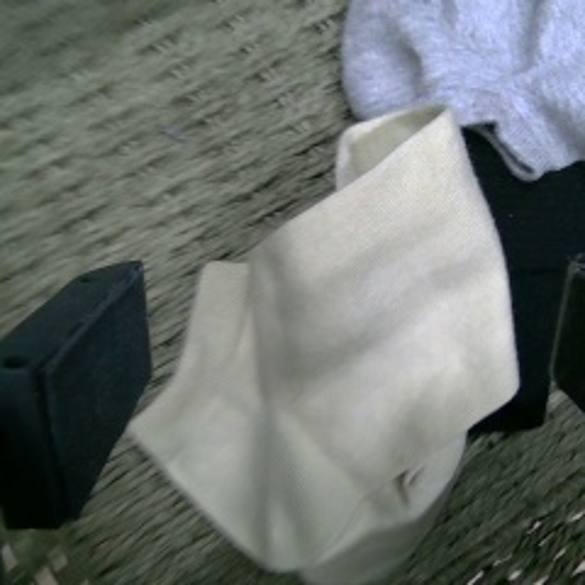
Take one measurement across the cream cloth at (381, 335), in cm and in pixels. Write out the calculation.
Real size ≈ 12.6 cm
Edge pixels: (204, 513), (493, 224)
Apparent size = √((493 - 204)² + (513 - 224)²) = 409 px
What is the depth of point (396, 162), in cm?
13.9
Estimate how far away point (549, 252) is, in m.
0.176
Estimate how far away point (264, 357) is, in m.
0.154
